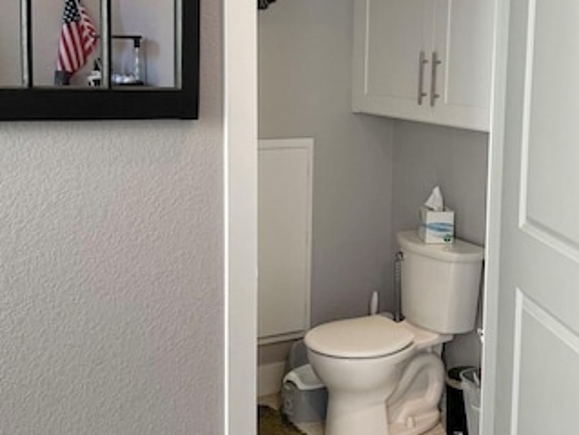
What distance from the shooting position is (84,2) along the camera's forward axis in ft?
5.73

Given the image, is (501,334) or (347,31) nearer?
(501,334)

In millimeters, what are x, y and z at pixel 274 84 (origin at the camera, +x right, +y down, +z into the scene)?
(-56, -527, 3258)

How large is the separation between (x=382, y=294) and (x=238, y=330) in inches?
66.6

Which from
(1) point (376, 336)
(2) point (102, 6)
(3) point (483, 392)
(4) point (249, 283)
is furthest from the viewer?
(1) point (376, 336)

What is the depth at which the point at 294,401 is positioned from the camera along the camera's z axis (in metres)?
3.25

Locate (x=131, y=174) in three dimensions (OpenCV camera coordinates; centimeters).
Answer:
(-35, -10, 190)

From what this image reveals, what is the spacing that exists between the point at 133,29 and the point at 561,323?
122 centimetres

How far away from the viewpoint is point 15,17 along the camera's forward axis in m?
1.69

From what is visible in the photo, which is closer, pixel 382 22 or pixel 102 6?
pixel 102 6

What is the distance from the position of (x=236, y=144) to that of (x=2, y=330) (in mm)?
654

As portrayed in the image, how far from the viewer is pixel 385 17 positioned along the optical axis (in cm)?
312

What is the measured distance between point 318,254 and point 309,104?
63cm

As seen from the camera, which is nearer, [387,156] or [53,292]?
[53,292]

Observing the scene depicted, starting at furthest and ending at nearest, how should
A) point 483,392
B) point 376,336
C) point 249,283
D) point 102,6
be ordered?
point 376,336
point 483,392
point 249,283
point 102,6

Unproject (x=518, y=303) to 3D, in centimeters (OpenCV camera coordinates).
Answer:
(63, 23, 227)

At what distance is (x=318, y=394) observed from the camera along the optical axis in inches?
128

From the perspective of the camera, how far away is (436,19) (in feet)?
9.22

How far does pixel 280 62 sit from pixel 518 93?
126 cm

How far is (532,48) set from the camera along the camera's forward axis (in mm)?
2090

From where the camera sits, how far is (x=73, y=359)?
1930mm

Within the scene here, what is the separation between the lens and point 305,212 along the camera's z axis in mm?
3373

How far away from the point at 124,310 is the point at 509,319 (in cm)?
107
